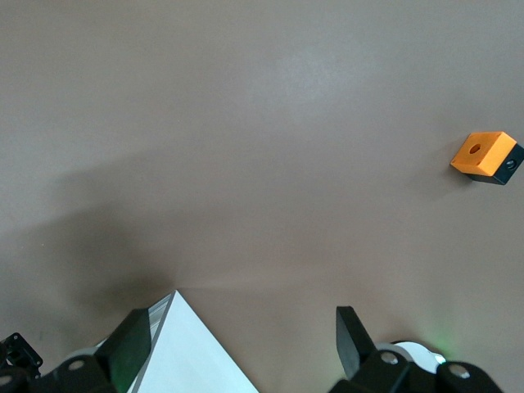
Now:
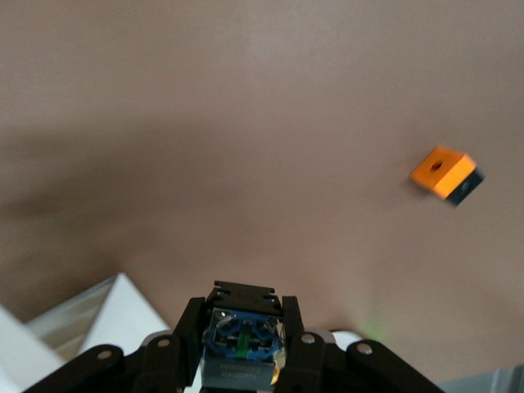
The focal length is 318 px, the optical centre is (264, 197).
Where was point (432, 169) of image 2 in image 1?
[472, 152]
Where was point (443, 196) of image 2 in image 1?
[489, 174]
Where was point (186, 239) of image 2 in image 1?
[237, 250]
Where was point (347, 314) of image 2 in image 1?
[410, 322]
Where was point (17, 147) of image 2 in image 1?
[82, 174]
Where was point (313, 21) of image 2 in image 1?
[335, 32]
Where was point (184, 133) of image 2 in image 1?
[229, 145]
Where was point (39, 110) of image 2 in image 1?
[101, 139]
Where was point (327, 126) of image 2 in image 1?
[360, 124]
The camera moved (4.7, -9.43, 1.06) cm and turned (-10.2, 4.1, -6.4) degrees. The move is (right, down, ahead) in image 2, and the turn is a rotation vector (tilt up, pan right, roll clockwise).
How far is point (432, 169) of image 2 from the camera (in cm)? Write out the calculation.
Match in image 1: (472, 152)
Lens distortion: small
With the camera's turn undone = (472, 152) rotated by (10.2, -4.1, 6.4) degrees = (454, 118)
Parallax in y = 118 - 169 = -51 px
Pixels from centre = 118 - 197 = -79 px
Depth = (focal length * move down - pixels from centre * move ahead) / parallax = (318 * (-9.43) - (-79) * 1.06) / (-51) = (-2998.74 - (-83.74)) / (-51) = -2915 / (-51) = 57.2 cm
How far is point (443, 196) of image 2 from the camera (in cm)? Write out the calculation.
Match in image 1: (489, 174)
Lens distortion: small
With the camera's turn undone = (489, 174) rotated by (10.2, -4.1, 6.4) degrees = (465, 142)
Parallax in y = 142 - 196 = -54 px
Pixels from centre = 142 - 197 = -55 px
Depth = (focal length * move down - pixels from centre * move ahead) / parallax = (318 * (-9.43) - (-55) * 1.06) / (-54) = (-2998.74 - (-58.3)) / (-54) = -2940.44 / (-54) = 54.5 cm
